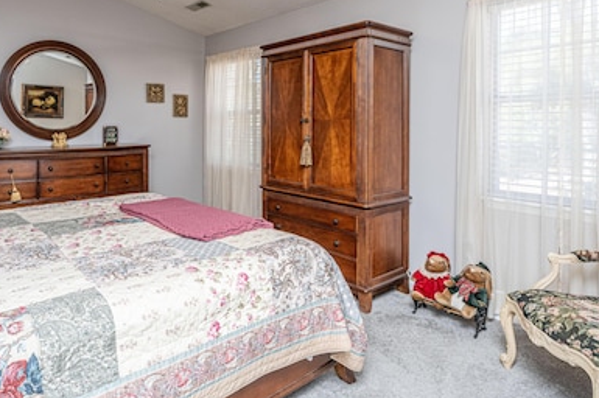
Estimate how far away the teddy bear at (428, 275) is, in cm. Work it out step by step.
Edge pixels: (431, 250), (431, 300)
True size ≈ 34.7 cm
Size in pixels = 300 − 250 = 50 px
Focal length ≈ 430 px
Depth = focal length × true size ÷ size in pixels = 430 × 34.7 ÷ 50 = 298.4 cm
